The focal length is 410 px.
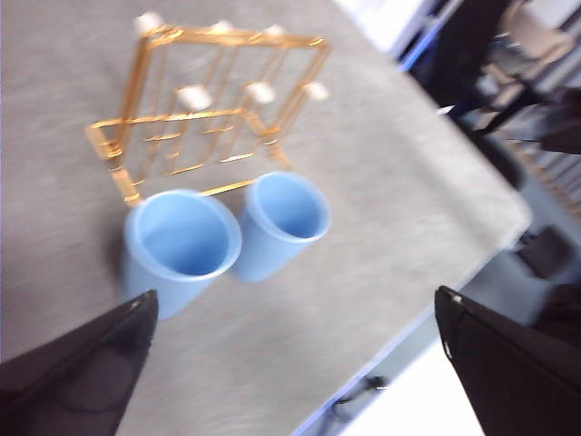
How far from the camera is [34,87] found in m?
0.464

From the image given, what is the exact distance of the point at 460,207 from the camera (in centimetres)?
75.9

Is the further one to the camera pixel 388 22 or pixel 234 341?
pixel 388 22

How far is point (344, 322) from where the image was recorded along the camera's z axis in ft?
1.577

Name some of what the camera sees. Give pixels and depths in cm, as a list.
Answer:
- cups (182, 240): 37.9 cm
- rack (232, 36): 39.8 cm

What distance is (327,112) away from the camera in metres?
0.732

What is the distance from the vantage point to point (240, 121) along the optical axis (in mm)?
601

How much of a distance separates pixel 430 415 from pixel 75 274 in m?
0.400

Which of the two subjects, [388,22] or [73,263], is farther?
[388,22]

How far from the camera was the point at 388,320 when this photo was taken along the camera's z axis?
515 millimetres

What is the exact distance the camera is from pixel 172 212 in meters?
0.351

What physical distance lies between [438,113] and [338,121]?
35.0 centimetres

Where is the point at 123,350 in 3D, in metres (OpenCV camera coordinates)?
(-0.045, 0.035, 0.109)

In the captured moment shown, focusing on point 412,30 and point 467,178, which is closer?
point 467,178

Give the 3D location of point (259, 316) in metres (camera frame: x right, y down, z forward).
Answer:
(-0.040, 0.103, 0.433)

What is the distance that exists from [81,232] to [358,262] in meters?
0.328

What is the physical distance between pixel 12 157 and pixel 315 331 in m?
0.355

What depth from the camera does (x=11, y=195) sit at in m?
0.382
